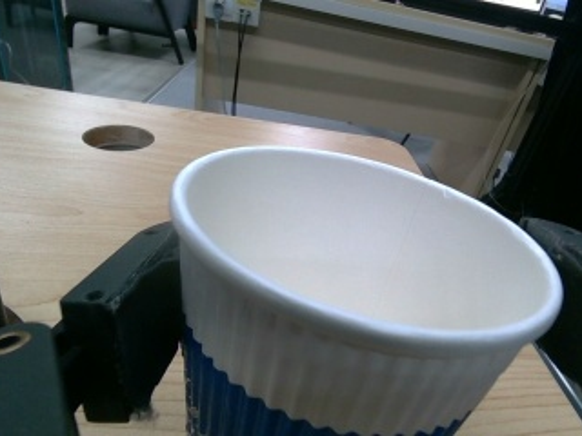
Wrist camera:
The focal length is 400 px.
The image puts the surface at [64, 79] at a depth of 6.1 ft.
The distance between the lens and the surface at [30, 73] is 5.1 ft.
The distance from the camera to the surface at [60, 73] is 5.9 ft.
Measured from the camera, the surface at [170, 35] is 9.6 ft away.
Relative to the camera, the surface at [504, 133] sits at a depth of 4.7 ft.
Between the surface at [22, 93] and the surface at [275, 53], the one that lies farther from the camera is the surface at [275, 53].
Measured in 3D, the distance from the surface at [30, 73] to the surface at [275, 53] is 3.1 ft.
